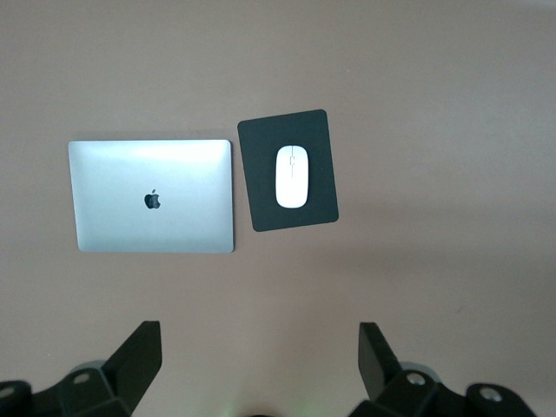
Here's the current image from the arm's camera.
Give the depth of pixel (57, 135) relative to the camera.
around 0.622 m

What's the range from the camera to pixel (244, 42)?
around 0.591 m

Where along the depth axis is pixel (490, 254), counting from the camera?
around 0.643 m

Depth of pixel (353, 276) from the viewer?
around 0.654 m

Tell me the distance from the viewpoint to pixel (221, 120).
around 0.613 m

